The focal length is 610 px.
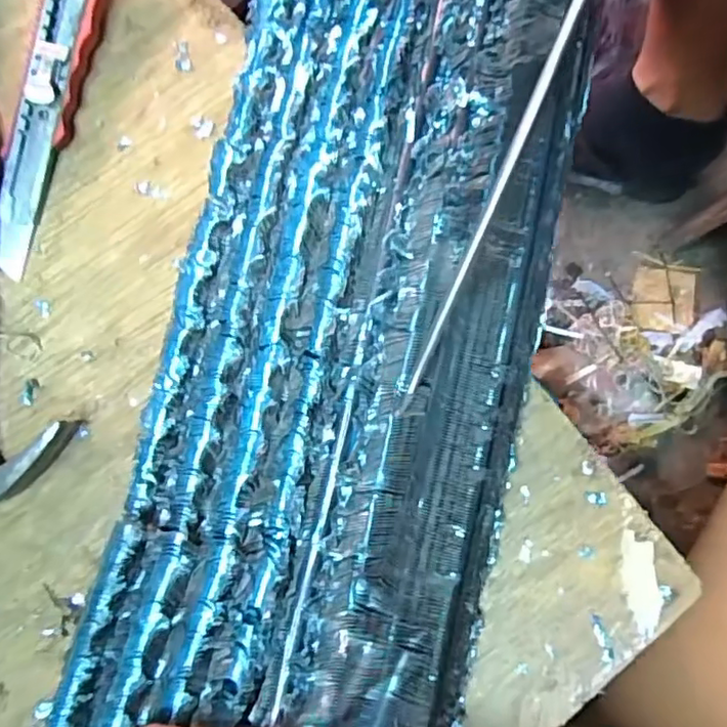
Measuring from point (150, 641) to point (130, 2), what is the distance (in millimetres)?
316

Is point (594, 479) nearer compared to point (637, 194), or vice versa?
point (594, 479)

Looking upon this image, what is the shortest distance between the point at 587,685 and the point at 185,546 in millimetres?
197

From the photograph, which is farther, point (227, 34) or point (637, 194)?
point (637, 194)

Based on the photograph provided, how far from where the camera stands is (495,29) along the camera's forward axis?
0.31 metres

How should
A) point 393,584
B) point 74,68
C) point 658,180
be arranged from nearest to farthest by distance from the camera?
1. point 393,584
2. point 74,68
3. point 658,180

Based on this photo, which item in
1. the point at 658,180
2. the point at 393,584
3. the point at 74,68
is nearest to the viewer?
the point at 393,584

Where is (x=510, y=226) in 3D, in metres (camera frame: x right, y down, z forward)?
(0.069, -0.064, 0.284)

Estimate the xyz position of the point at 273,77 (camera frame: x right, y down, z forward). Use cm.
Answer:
(-4.3, -13.9, 29.2)

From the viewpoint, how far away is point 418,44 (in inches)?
11.82

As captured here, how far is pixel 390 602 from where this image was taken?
27.1 cm

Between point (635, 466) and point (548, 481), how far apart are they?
1.263 feet

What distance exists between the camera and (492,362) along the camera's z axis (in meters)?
0.28

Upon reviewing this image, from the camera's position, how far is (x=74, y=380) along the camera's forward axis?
0.30 m

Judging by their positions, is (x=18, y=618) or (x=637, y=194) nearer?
(x=18, y=618)

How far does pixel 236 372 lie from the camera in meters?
0.28

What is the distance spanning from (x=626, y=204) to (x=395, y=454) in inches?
20.36

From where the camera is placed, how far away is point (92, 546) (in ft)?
0.96

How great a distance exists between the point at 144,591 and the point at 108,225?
176 mm

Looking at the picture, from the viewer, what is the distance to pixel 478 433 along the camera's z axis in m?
0.28

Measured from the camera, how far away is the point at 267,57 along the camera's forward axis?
11.60 inches

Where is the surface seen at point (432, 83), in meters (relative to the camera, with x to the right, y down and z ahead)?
(0.034, -0.138, 0.297)

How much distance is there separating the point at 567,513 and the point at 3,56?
0.37 metres
